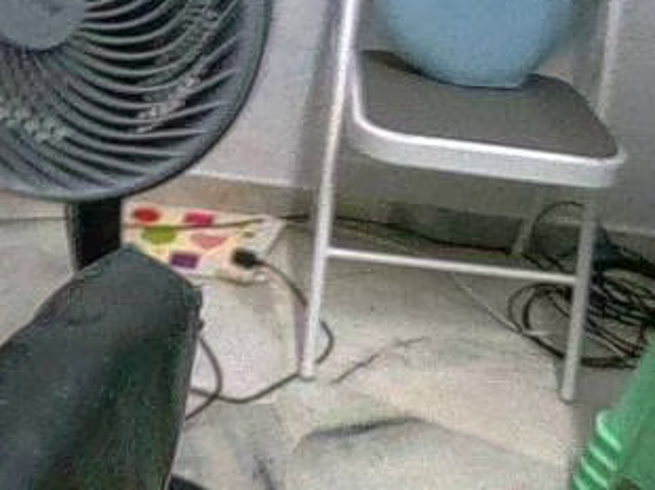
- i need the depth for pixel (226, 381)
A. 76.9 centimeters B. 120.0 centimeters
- B.
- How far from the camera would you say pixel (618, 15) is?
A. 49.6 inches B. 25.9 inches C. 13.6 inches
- A.
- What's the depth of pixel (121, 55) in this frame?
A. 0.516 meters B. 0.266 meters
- A.
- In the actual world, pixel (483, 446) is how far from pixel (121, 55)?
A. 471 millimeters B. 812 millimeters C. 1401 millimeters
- B.
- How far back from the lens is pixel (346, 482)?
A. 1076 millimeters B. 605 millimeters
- A.
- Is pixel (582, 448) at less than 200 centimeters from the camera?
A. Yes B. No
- A.
